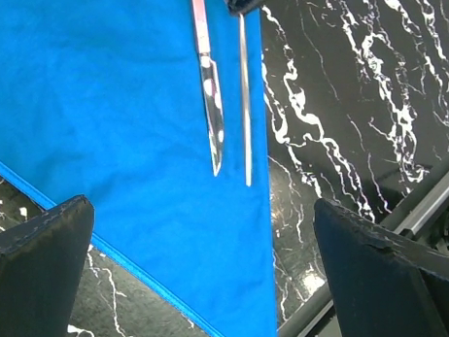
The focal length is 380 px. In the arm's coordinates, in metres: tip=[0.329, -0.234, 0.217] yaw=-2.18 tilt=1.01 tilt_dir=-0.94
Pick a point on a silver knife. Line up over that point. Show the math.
Silver knife: at (210, 80)
Where the gripper would land: (100, 191)
Offset right in the image ≈ 0.104 m
Offset up in the image ≈ 0.110 m
Image right, in the arm's axes = (cos(yaw), sin(yaw)) = (cos(-2.18), sin(-2.18)) = (-0.572, -0.820)
Image up, in the arm's axes = (-sin(yaw), cos(yaw)) = (0.820, -0.572)
Move = offset right * image right + offset up * image up = 0.104 * (-0.572, -0.820) + 0.110 * (0.820, -0.572) = (0.031, -0.148) m
New position = tip + move = (0.329, -0.234) + (0.031, -0.148) = (0.360, -0.382) m
Distance to move = sqrt(0.031^2 + (-0.148)^2) = 0.151 m
Lined up to begin with (within 0.02 m)? 0.151 >= 0.02, so no
